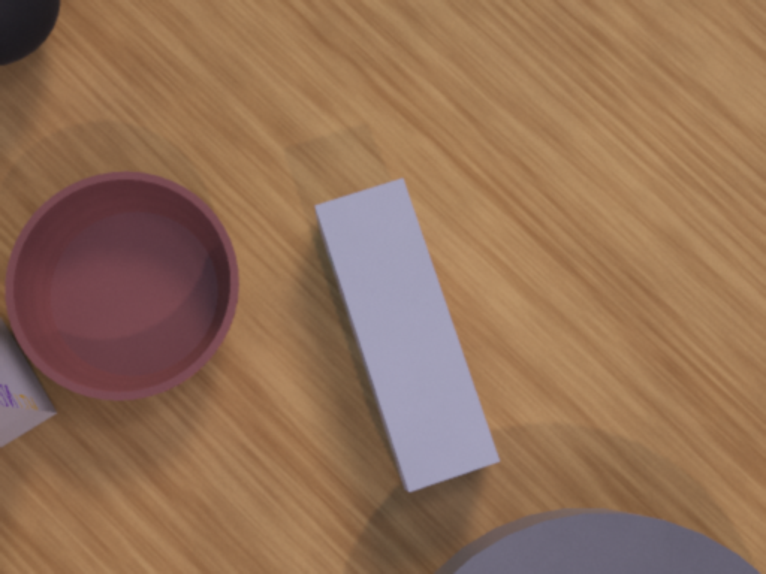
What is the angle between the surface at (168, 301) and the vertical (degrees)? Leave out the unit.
90
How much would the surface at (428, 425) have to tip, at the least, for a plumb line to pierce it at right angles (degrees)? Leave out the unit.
0
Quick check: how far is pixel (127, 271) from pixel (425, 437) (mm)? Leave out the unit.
94
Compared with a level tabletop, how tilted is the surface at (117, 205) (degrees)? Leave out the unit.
61
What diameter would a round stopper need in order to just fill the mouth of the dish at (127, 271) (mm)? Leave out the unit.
56
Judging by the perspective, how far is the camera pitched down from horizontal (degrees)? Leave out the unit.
81
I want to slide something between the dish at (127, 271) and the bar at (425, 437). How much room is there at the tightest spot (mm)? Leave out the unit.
24
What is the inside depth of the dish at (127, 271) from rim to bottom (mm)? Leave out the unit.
15
